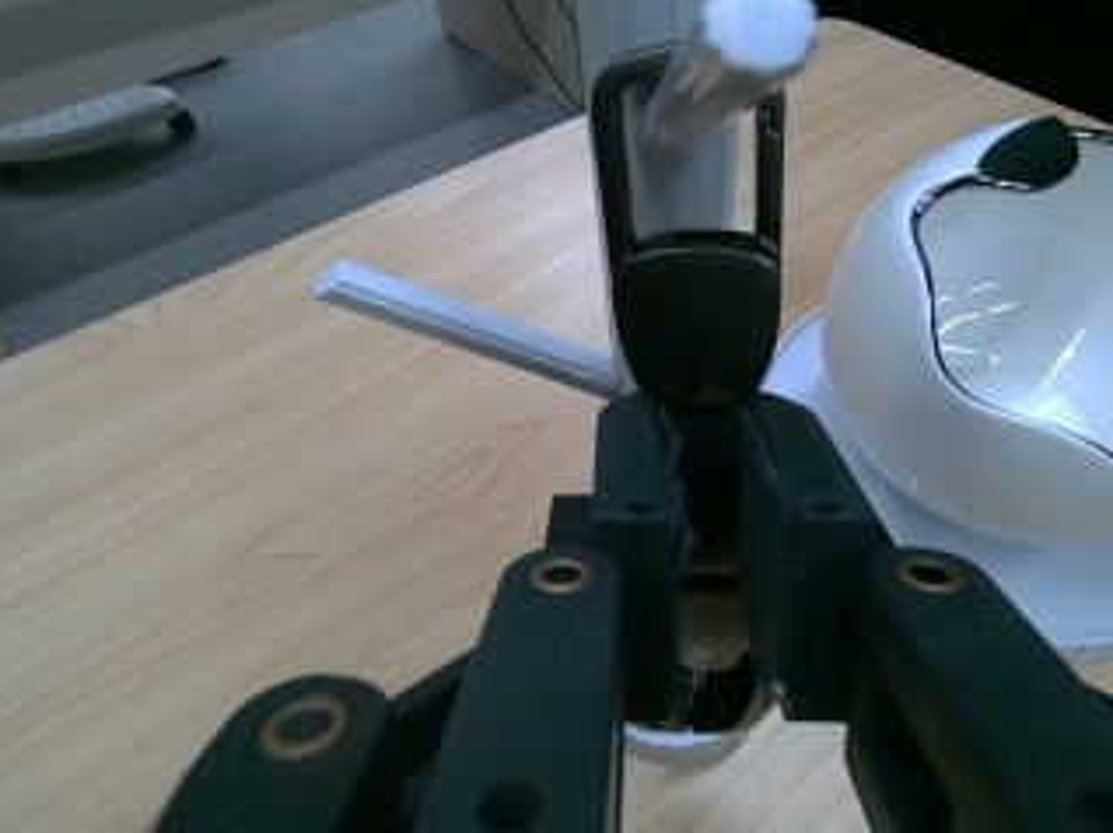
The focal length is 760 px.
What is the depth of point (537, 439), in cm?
30.3
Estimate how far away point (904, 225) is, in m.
0.212
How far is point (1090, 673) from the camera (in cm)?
23.6
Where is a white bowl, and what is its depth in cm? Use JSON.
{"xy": [1058, 309], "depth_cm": 27.3}
